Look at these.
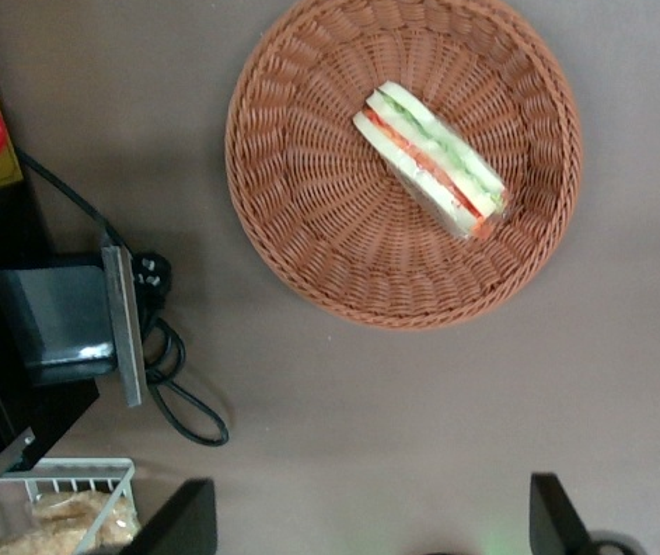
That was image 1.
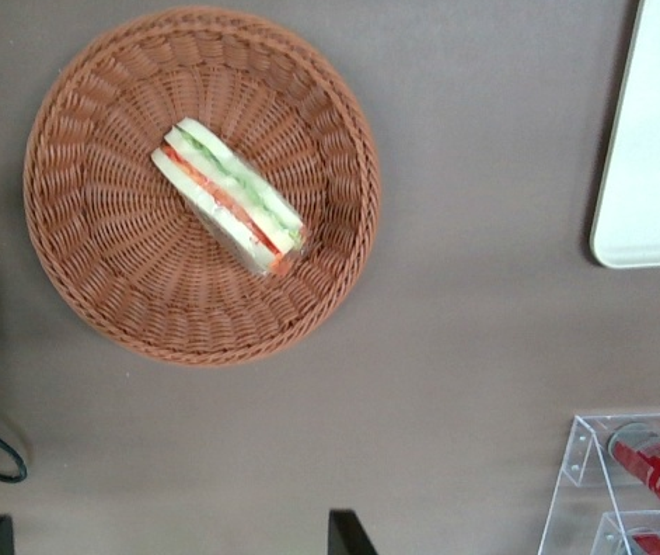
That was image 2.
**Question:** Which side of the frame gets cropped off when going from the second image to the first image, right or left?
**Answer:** right

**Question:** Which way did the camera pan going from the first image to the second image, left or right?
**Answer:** right

